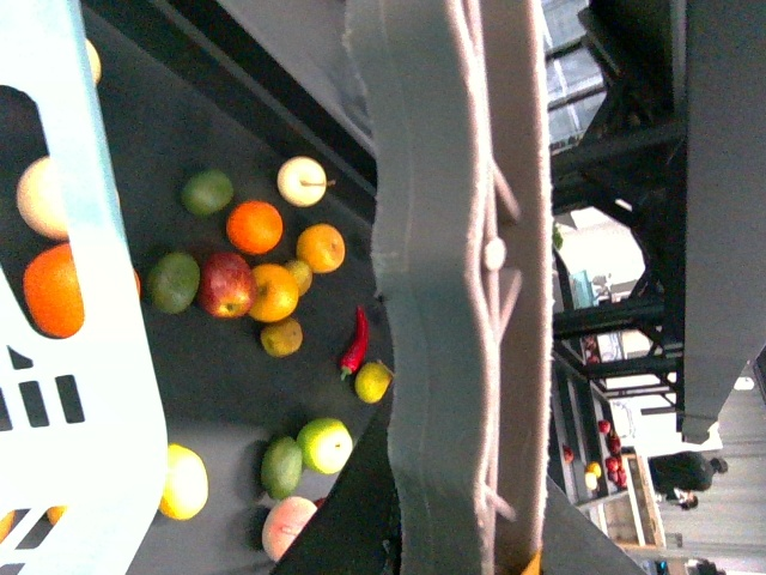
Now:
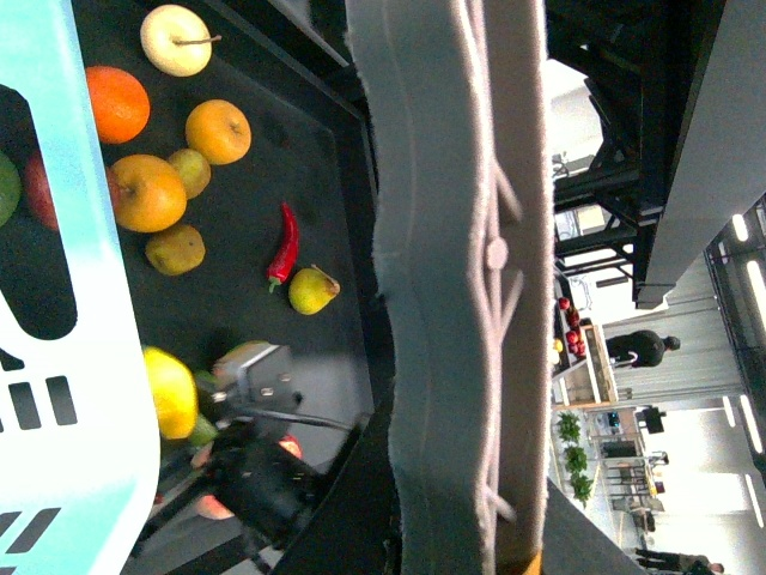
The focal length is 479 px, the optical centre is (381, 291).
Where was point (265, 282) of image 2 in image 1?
[338, 370]
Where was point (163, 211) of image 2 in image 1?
[281, 306]
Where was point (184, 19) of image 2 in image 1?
[311, 168]
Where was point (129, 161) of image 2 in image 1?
[263, 267]
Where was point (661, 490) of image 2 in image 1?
moved
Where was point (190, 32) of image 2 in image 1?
[314, 177]
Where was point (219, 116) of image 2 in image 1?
[324, 236]
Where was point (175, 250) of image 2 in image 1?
[282, 337]
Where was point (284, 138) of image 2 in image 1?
[365, 254]
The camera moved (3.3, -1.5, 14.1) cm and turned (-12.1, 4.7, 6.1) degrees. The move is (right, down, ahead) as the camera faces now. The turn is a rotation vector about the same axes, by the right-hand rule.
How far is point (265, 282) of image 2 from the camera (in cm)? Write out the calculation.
Same point in image 1: (338, 370)
Lens distortion: small
With the camera's turn undone = (338, 370) rotated by (12.1, -4.7, -6.1) degrees = (302, 275)
Parallax in x = 302 - 265 = 37 px
Pixels from centre = 302 - 381 = -79 px
Depth = (focal length * move right - pixels from centre * move ahead) / parallax = (479 * 3.3 - (-79) * 14.1) / 37 = (1580.7 - (-1113.9)) / 37 = 2694.6 / 37 = 72.8 cm
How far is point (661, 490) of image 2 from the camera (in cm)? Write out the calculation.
Same point in image 1: it moved, so can't triangulate
Estimated depth ≈ 6.9 cm
